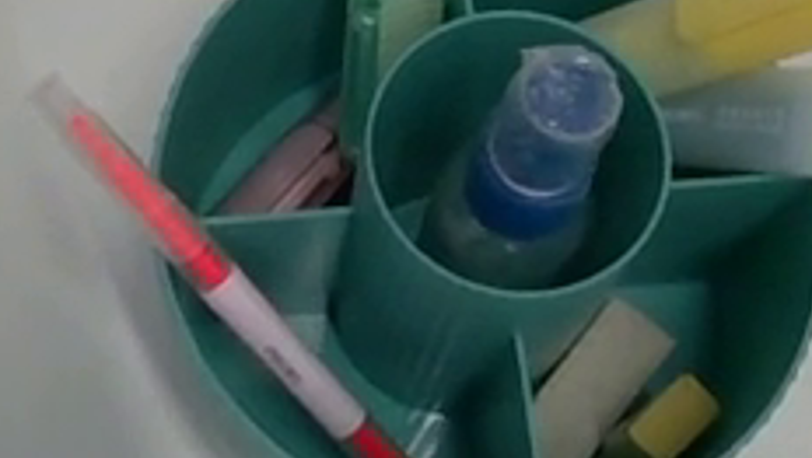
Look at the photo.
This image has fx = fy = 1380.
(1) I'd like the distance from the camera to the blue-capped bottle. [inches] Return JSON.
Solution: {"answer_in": 10.3}
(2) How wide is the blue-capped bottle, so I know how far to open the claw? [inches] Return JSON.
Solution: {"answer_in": 0.9}
